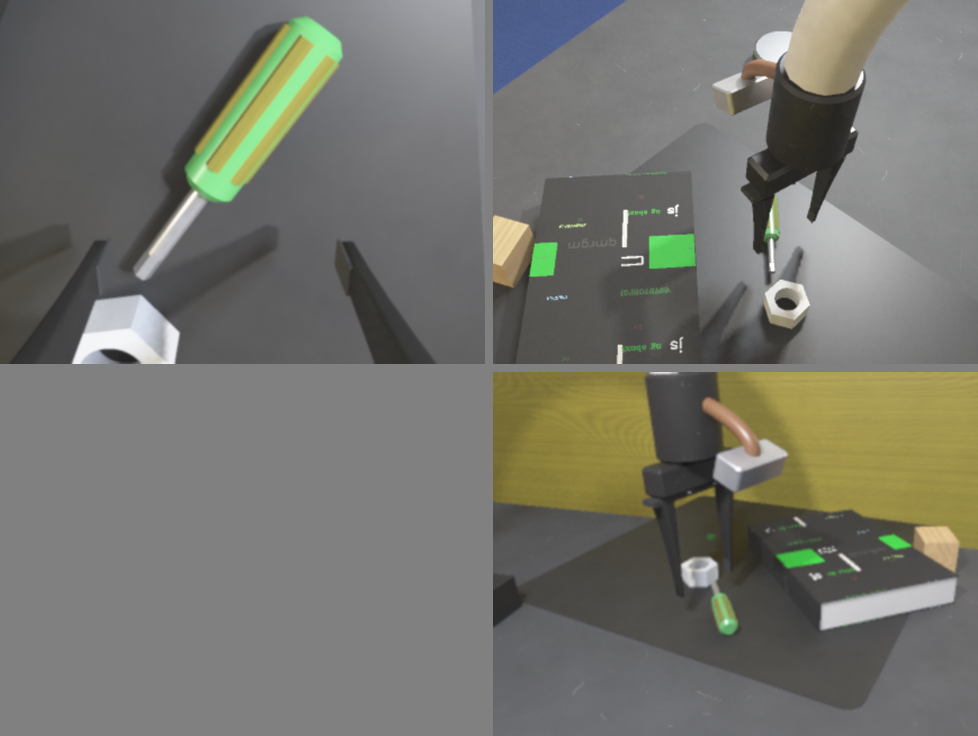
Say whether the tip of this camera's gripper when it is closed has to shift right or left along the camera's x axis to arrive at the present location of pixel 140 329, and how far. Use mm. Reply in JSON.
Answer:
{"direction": "left", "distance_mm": 30}

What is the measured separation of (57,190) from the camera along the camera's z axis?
6.66 inches

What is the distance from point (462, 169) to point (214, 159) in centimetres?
8.6

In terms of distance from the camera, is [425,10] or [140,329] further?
[140,329]

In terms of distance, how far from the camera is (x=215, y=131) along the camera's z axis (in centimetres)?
14.8

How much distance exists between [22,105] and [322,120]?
0.099 meters

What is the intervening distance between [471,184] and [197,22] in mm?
107

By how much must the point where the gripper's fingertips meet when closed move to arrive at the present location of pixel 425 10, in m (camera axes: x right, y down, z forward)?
(0.061, -0.073, 0.005)

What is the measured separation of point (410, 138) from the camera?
0.165 metres

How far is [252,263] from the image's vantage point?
18.1cm

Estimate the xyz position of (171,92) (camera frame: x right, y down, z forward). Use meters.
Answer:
(-0.023, -0.029, 0.158)

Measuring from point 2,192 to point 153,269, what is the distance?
60 millimetres

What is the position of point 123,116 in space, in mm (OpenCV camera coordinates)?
(-39, -22, 160)

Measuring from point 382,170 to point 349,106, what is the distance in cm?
2.6

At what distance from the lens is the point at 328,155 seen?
0.545 ft

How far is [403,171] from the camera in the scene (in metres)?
0.169

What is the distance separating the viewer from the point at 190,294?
18.5 cm

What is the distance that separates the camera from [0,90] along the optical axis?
0.156 metres

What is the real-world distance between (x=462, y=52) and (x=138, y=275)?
0.127 metres

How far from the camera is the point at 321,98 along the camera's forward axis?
0.159 meters

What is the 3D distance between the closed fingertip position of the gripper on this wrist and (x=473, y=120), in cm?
9.2

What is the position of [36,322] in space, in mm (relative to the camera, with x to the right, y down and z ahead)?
(-81, 56, 189)
